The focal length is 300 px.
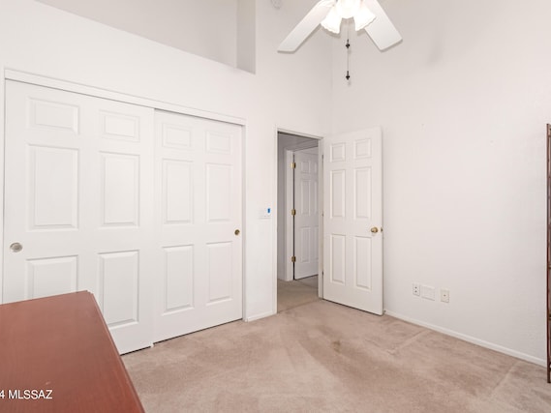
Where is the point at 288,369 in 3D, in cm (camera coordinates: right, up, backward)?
(9, -115, -212)

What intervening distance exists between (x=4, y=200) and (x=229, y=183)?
1.64 metres

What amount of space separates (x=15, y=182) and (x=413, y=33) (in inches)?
140

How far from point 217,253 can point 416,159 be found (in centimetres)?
216

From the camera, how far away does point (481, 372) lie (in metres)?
2.08

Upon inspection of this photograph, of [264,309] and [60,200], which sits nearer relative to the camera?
[60,200]

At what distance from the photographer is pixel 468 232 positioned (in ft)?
8.49

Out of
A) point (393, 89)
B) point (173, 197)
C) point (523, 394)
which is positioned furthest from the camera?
point (393, 89)

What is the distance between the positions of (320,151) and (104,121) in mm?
2387

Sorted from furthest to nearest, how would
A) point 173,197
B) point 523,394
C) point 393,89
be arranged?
point 393,89
point 173,197
point 523,394

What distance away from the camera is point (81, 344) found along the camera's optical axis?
2.92 feet

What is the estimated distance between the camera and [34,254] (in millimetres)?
2024

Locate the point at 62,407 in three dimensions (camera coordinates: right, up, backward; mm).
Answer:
(-418, -395, -597)

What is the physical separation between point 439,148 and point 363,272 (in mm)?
1473

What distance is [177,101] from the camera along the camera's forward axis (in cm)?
259

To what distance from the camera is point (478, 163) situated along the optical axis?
8.25 ft

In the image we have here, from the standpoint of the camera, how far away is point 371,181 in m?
3.20

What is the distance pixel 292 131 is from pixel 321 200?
953mm

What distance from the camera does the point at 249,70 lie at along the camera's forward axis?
314cm

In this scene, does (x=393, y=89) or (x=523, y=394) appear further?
(x=393, y=89)

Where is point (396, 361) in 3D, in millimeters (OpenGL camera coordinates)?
(903, -1154, -2229)

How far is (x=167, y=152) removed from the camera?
2.60m
